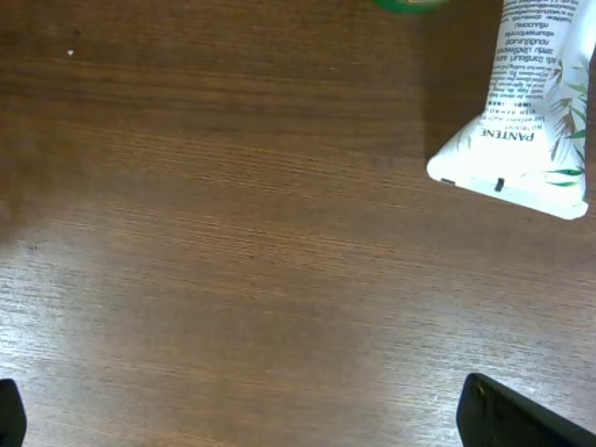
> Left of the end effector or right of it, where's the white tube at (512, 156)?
Right
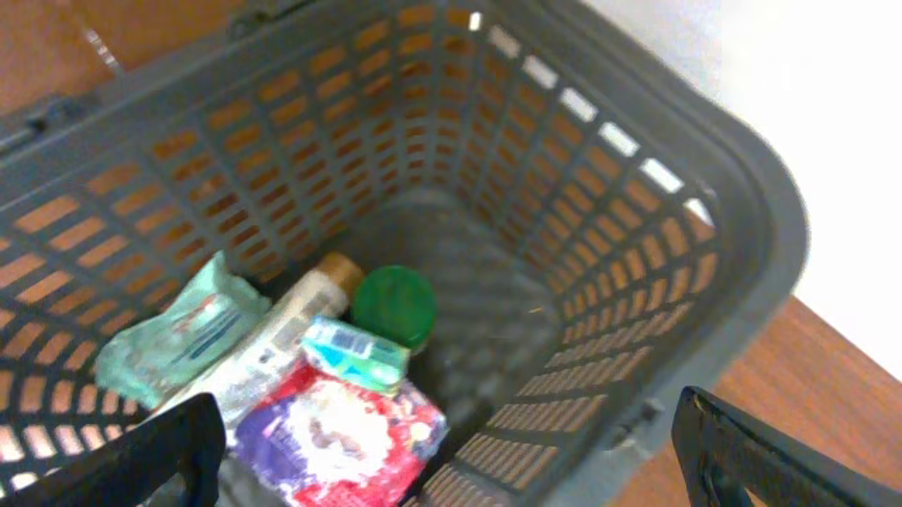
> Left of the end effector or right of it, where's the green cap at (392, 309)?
Left
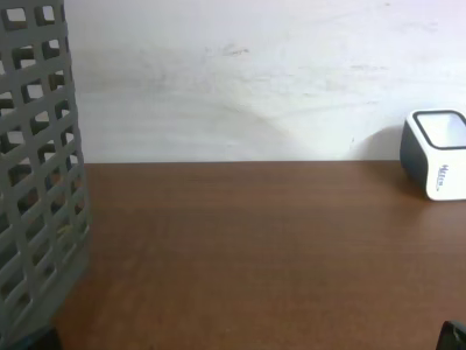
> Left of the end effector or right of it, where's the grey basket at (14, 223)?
Left
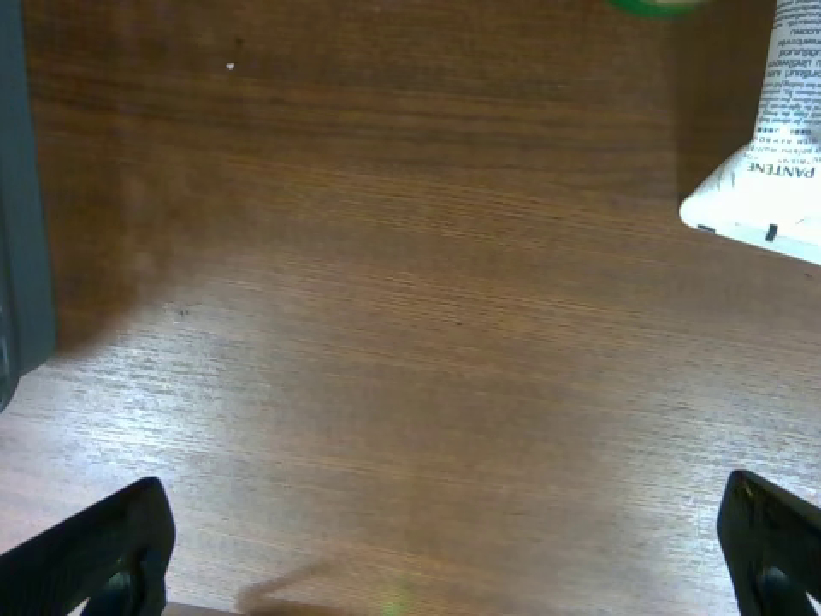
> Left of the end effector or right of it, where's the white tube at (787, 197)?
Right
